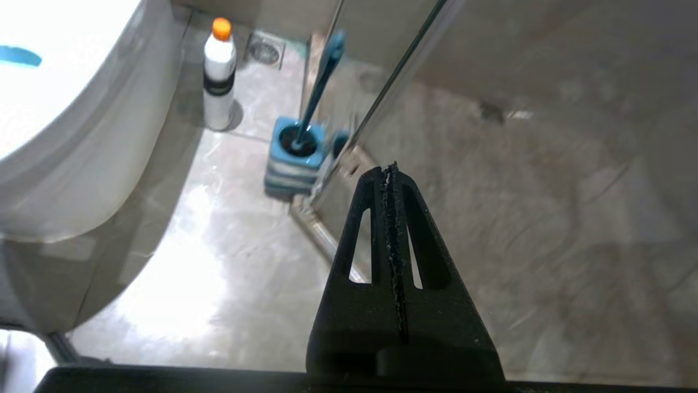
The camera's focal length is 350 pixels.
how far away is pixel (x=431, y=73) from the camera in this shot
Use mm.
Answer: 406 mm
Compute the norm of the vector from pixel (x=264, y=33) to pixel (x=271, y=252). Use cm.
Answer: 64.2 cm
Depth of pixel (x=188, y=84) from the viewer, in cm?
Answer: 84.3 cm
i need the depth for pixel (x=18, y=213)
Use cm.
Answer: 43.5 cm
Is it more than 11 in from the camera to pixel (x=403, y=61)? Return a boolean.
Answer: true
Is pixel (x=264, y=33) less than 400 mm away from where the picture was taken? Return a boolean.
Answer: false
